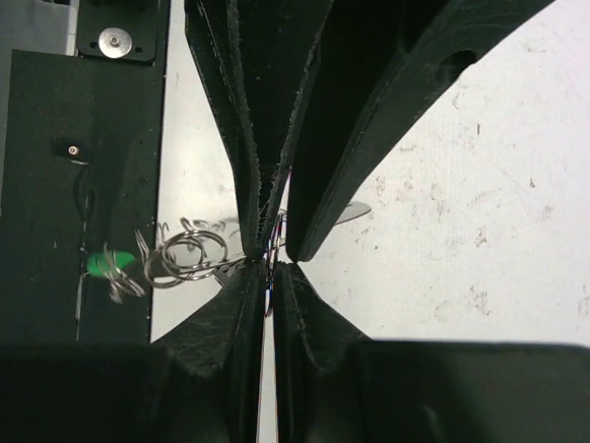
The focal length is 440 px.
From where the camera sits, does the spot at (64, 65) lie nearer than the spot at (520, 298)?

yes

how far is the spot at (76, 66) from the spot at (480, 92) in real life

42.9 centimetres

how far the spot at (16, 63) from the spot at (71, 407)

44.6 centimetres

Estimate how far from the lens the spot at (528, 250) is.

51.7 centimetres

Camera distance of the spot at (16, 63)?

37.8 centimetres

Estimate the camera's range to the spot at (71, 407).

3.0 centimetres

From the camera's point of view, is the spot at (480, 92) or the spot at (76, 66) farther away?

the spot at (480, 92)

